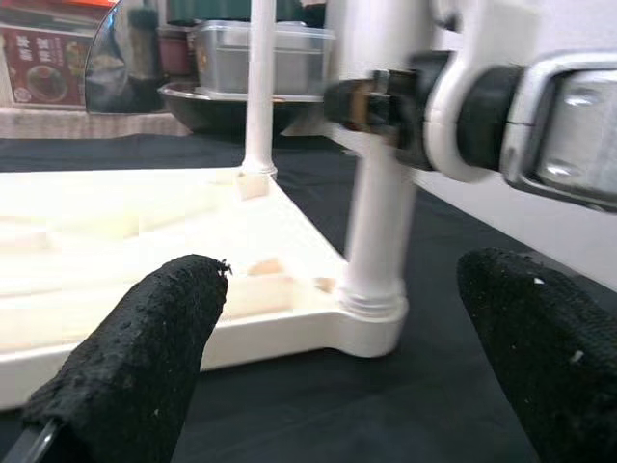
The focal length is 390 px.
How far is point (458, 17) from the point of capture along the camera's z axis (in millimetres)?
163

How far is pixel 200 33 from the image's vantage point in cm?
75.2

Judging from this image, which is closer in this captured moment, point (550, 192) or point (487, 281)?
point (487, 281)

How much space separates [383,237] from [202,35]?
684 mm

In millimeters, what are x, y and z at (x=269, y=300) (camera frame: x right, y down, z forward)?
(-30, 46, 271)

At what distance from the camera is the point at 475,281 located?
9.5cm

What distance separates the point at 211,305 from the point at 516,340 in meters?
0.066

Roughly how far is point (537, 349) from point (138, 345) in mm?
69

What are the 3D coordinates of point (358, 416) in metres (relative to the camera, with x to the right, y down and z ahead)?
(0.026, 0.104, 0.223)

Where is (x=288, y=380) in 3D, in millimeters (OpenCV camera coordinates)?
(-15, 91, 243)

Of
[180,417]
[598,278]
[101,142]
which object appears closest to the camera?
[180,417]

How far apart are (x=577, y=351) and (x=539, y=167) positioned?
9.8 cm

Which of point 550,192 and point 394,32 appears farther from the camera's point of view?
point 394,32

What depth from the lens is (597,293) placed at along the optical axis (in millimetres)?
381

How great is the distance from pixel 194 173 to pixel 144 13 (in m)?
0.662

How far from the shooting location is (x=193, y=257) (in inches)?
3.69

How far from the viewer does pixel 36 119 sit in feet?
2.734

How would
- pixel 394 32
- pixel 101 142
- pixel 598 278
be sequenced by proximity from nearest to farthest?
pixel 394 32 < pixel 598 278 < pixel 101 142

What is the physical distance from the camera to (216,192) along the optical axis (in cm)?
43.5

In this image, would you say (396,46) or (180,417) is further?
(396,46)

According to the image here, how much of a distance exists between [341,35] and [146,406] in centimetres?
82.7

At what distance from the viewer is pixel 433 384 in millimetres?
249

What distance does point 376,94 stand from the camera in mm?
184
